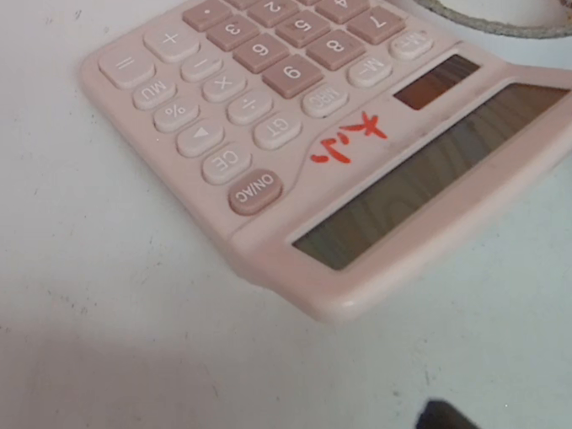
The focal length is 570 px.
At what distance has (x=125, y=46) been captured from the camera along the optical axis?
214 mm

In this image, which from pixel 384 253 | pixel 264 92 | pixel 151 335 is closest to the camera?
pixel 384 253

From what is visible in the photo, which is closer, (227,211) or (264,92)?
(227,211)

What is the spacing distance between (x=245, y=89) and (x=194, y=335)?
80 mm

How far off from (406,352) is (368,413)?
0.84 inches

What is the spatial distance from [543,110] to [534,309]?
0.057 metres

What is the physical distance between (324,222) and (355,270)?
0.024 meters

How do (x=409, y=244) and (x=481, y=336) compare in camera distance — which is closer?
(x=409, y=244)

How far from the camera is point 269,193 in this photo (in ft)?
0.578

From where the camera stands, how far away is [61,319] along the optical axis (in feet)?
0.572

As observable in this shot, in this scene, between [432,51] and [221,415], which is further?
[432,51]

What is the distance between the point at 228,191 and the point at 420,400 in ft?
0.246

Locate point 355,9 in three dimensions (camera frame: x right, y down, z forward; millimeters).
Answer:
(26, -77, 232)

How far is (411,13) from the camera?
25.3cm

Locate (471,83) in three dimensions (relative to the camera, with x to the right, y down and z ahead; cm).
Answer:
(6.0, -4.3, 21.2)

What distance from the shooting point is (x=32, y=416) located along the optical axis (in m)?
0.160

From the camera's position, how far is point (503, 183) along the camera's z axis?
166 millimetres

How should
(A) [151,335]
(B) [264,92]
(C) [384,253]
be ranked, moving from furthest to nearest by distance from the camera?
(B) [264,92] > (A) [151,335] > (C) [384,253]

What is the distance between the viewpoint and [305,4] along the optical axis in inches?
9.17

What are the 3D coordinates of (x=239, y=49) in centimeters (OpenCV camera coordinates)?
(-1.8, -5.9, 21.5)

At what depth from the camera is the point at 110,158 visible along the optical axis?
206 millimetres

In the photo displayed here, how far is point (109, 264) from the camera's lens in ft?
0.608

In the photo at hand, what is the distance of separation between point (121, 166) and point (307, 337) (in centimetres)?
8.4
